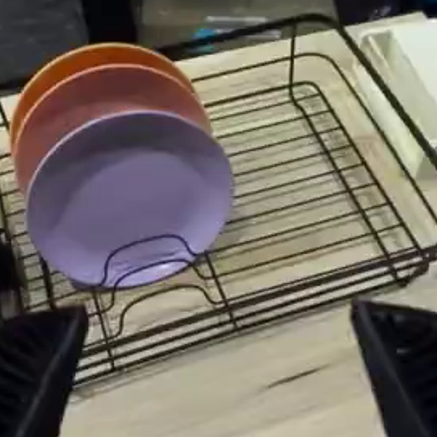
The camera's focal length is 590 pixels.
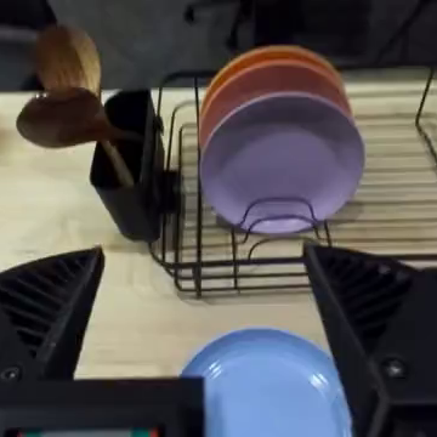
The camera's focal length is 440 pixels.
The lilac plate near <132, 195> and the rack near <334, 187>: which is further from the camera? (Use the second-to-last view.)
rack
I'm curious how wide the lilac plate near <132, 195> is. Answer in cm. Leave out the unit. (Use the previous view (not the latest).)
17.4
